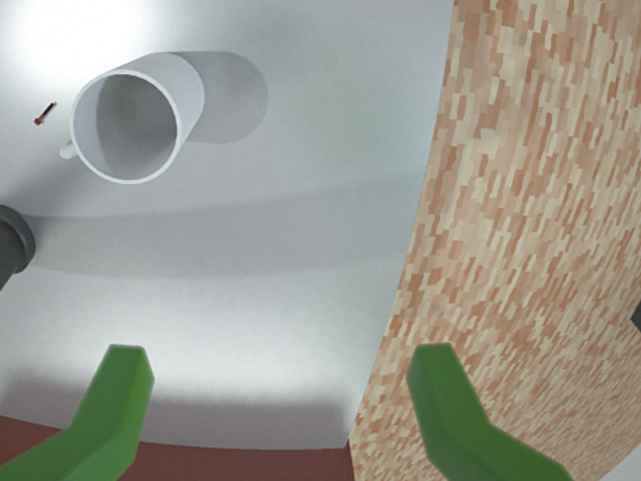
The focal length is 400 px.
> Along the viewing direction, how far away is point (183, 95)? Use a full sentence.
The distance between the camera and point (183, 95) comes out to 0.255 m.
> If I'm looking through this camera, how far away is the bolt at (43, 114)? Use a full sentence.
The distance between the camera and the bolt at (43, 114) comes out to 0.303 m.
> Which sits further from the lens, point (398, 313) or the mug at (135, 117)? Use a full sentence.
Of the mug at (135, 117) and point (398, 313), the more distant from the viewpoint is point (398, 313).
